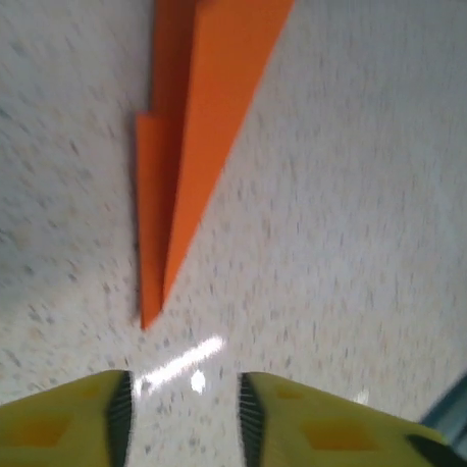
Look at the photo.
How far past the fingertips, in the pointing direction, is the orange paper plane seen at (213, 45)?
14 centimetres
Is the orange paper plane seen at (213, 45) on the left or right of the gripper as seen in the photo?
right
